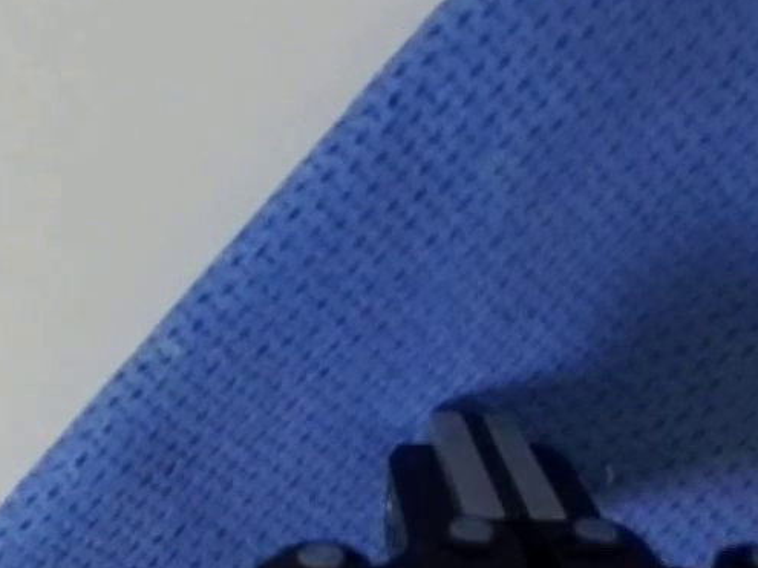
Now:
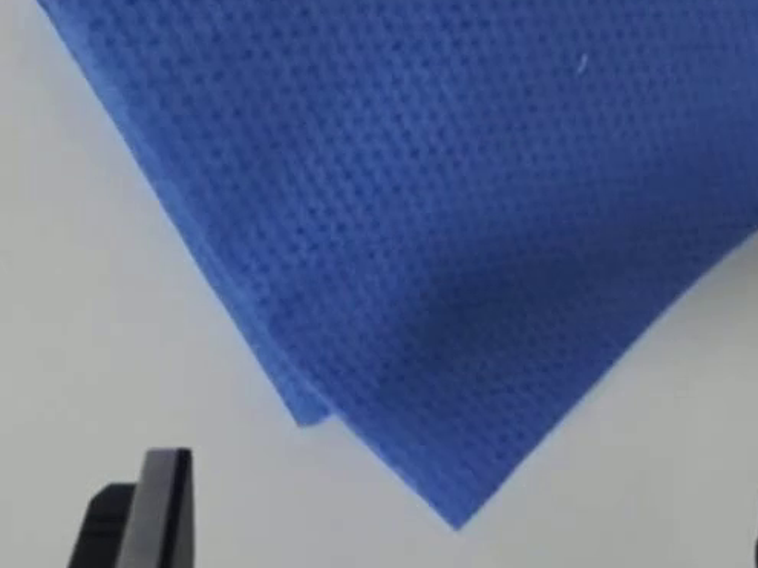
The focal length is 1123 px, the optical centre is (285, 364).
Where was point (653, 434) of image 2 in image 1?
out of view
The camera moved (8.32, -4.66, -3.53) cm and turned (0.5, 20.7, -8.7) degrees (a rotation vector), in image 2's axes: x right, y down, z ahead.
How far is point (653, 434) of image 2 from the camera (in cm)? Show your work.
Match in image 1: out of view, so can't triangulate
Depth by eye: about 28.3 cm
